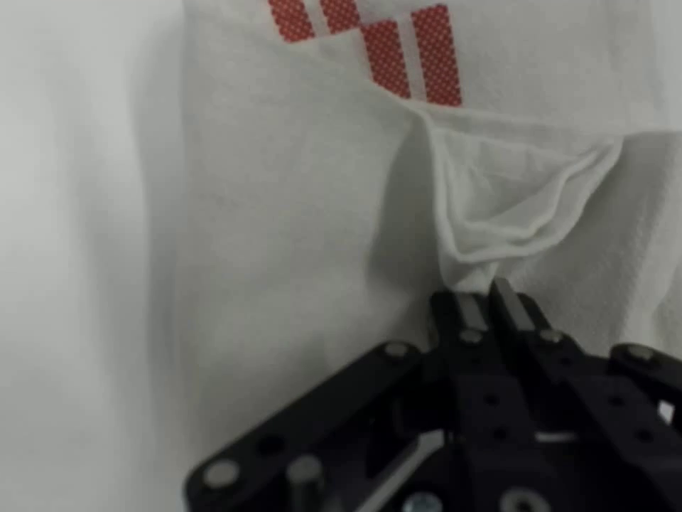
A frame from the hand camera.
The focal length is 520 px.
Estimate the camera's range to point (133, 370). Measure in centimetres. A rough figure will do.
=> Around 17 centimetres
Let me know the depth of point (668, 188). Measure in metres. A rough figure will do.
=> Around 0.16 metres
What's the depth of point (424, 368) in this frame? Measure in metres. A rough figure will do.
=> Around 0.12 metres
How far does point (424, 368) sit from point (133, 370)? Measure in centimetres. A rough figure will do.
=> Around 10 centimetres
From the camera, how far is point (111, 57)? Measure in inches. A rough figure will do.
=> Around 6 inches
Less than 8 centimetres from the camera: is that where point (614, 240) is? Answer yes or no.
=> No
